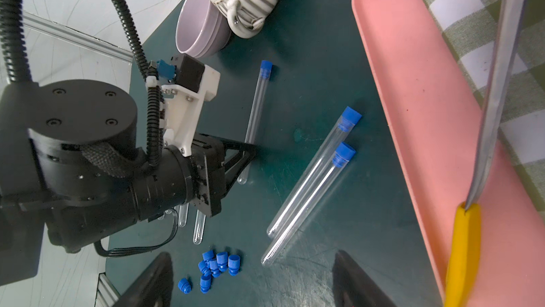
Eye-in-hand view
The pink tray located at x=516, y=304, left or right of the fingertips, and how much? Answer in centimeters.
right by 16 cm
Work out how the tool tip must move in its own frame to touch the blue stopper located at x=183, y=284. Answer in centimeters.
left by 11 cm / down by 28 cm / forward by 17 cm
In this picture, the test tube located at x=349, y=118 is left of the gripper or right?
right
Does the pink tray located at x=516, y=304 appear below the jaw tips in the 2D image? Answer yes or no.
yes
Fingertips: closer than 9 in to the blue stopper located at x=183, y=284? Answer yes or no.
no
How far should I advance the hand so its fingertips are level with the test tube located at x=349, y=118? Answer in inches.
6 in
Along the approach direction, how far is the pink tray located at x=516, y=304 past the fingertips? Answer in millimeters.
17 mm
